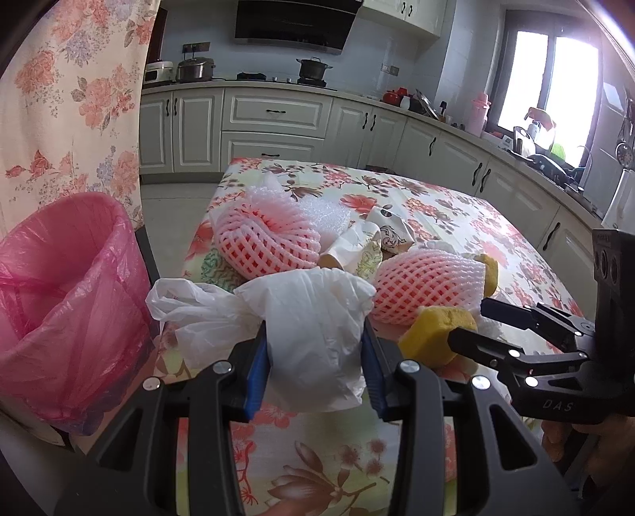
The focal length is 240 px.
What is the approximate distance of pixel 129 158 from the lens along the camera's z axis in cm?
45.0

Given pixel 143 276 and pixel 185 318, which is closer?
pixel 185 318

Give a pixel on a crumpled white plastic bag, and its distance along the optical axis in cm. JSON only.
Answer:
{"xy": [310, 317], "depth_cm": 10.6}

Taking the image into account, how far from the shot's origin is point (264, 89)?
1301 millimetres

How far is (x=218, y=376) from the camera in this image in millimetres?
71

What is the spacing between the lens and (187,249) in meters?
1.132

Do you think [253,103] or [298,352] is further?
[253,103]

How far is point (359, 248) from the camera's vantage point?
24.2 cm

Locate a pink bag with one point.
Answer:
(59, 302)

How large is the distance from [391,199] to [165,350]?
1.487ft

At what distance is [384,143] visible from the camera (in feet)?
5.458

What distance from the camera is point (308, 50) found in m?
1.489

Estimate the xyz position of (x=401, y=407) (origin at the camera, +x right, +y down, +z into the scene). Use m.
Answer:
(0.027, 0.046, 0.064)

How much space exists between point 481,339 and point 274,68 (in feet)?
7.339

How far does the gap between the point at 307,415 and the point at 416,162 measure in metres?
1.698

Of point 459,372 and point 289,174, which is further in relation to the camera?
point 289,174

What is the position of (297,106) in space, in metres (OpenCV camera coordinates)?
(-0.128, -1.043, 1.417)

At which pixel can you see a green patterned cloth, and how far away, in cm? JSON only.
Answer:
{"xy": [214, 269], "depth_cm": 22.8}

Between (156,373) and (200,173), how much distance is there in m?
1.798

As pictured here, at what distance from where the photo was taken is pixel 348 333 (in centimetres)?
10.5
